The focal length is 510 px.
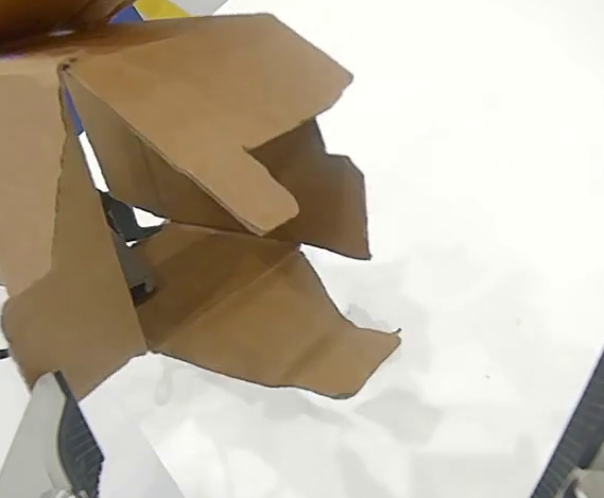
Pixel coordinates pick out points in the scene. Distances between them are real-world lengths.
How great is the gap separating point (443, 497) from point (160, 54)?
30.9cm

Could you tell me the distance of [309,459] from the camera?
1.189 ft

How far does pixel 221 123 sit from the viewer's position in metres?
0.14

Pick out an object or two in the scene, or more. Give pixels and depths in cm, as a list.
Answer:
- carton (168, 121): 13.6 cm

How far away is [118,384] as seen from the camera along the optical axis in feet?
1.48

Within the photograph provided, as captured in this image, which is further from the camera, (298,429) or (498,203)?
(498,203)

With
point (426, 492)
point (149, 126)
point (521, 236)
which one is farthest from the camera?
point (521, 236)

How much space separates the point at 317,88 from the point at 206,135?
4.4 centimetres

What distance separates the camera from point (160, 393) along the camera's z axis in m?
0.43

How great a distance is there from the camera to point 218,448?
0.39 m

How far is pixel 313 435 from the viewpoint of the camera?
0.37m

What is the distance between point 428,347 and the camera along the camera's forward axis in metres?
0.38

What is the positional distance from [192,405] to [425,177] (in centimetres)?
28.1

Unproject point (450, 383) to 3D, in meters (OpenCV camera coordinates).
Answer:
(0.114, 0.097, 0.359)

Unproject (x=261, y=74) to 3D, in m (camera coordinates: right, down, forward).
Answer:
(-0.010, -0.051, 0.160)

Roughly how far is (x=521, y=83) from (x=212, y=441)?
1.362ft

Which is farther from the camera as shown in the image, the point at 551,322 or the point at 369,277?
the point at 369,277

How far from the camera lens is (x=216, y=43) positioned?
0.543 ft
